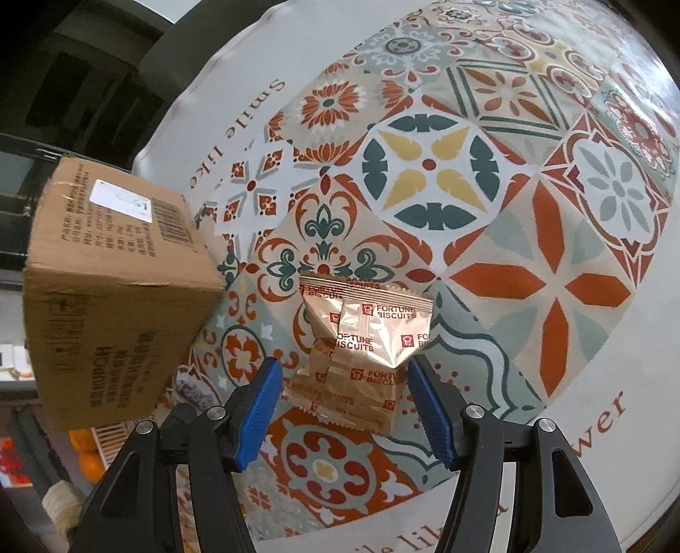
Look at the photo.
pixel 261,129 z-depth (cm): 19.0
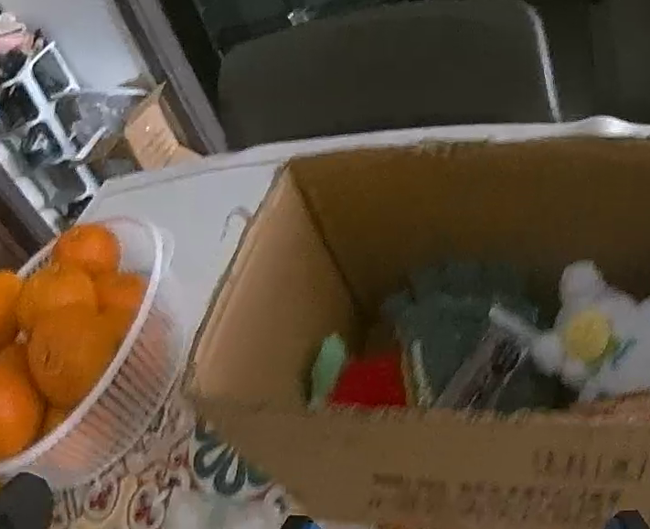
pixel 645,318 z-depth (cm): 24.0
